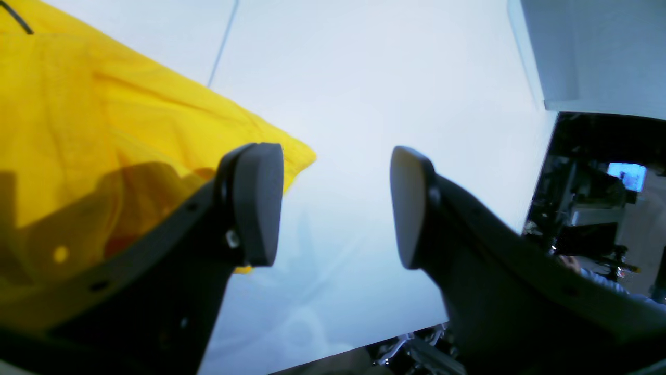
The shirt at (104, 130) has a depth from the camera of 0.173 m.
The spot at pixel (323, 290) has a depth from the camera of 0.354 m.
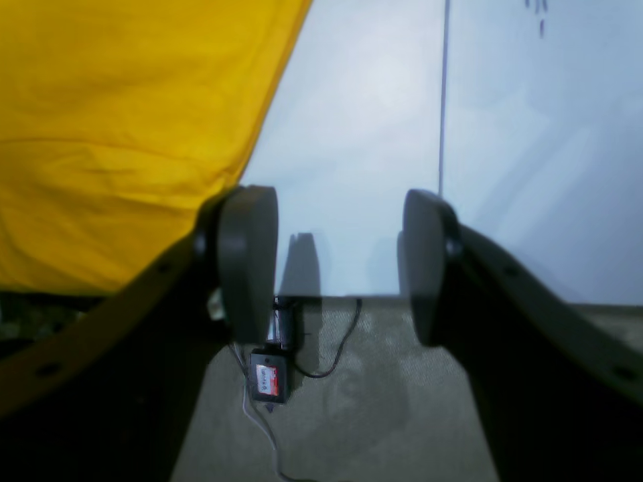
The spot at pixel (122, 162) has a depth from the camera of 0.184 m.
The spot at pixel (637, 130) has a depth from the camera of 0.147 m.
